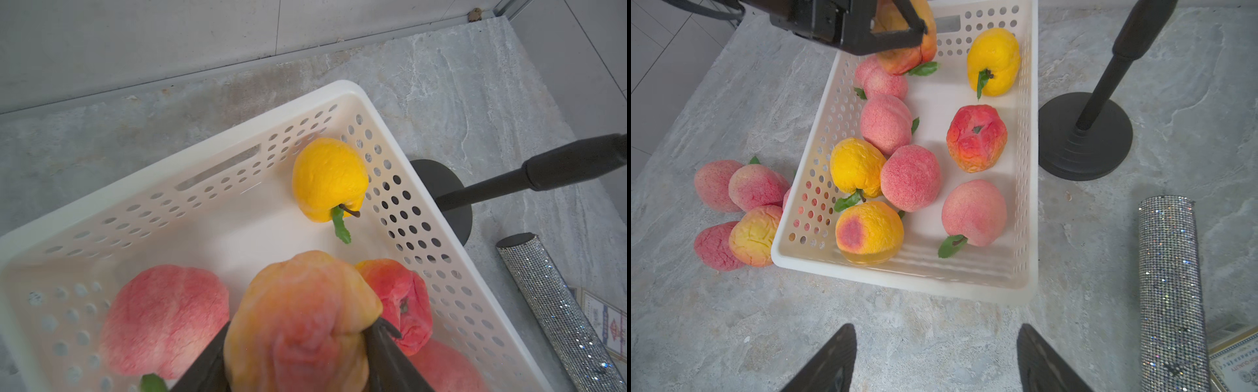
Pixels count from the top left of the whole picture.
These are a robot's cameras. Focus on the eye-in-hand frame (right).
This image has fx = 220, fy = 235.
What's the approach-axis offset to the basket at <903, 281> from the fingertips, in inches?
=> 3.1 in.
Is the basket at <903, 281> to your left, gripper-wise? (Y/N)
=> Y.
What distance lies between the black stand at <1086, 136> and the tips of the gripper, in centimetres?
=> 27.8 cm.
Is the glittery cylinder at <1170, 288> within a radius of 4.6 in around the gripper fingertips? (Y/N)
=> N.
